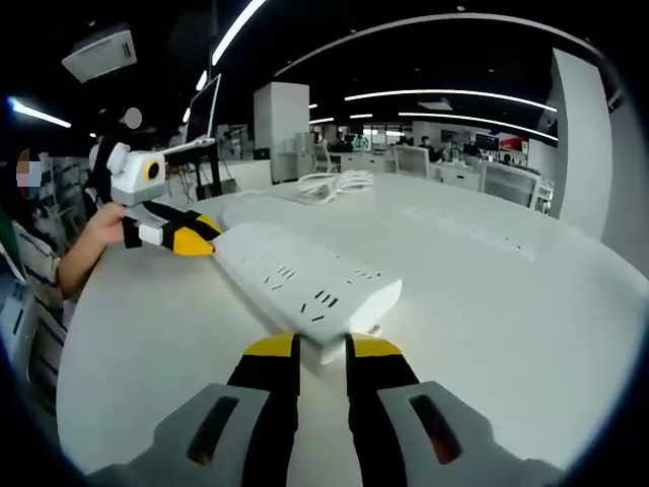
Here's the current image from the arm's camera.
From the camera's viewpoint, the farther of the point at x=190, y=225 and the point at x=321, y=255 is the point at x=190, y=225.
Of the point at x=267, y=148 and the point at x=399, y=192, the one with the larger depth is the point at x=267, y=148.
The distance between the lens and the point at x=288, y=177 is 465.2cm.
The point at x=230, y=282 sits 21.0cm from the camera.
Taking depth into account, the point at x=267, y=148 and the point at x=288, y=177 are 85.5cm apart.
The point at x=402, y=123 has a depth from the camera of 442.4cm.
